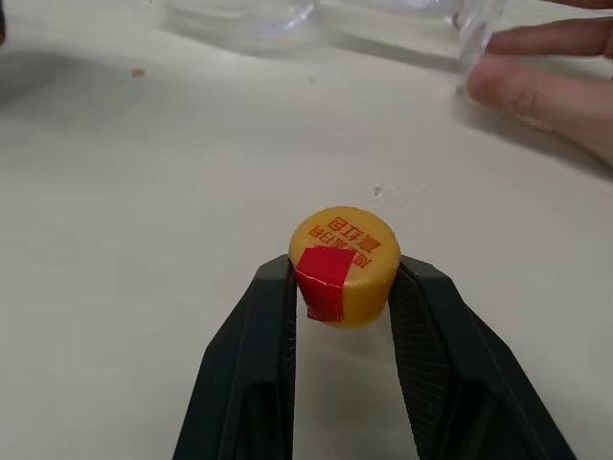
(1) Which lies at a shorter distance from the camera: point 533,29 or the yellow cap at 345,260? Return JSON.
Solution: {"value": "yellow cap at 345,260"}
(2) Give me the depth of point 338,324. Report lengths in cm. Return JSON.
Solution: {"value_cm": 9.2}
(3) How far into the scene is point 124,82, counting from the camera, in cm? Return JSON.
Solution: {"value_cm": 19.9}
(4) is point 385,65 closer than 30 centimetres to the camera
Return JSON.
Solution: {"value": true}
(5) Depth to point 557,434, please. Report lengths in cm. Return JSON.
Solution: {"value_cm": 5.6}
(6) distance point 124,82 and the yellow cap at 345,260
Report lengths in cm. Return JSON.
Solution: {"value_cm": 17.6}
